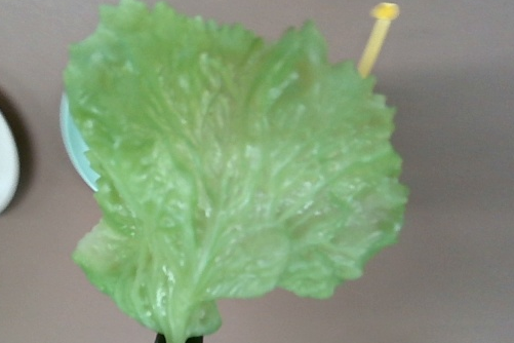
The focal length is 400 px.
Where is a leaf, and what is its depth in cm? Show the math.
Pixel: (235, 169)
Endpoints: (98, 182), (400, 168)
Span in the image = sqrt((400 - 98)^2 + (182 - 168)^2) = 302 px
True span ≈ 10.7 cm
Distance from the camera = focal length * true span / span in the image = 400 * 10.7 / 302 = 14.2 cm
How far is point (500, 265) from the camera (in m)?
0.482
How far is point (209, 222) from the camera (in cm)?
13.0
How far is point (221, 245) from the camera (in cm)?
13.0
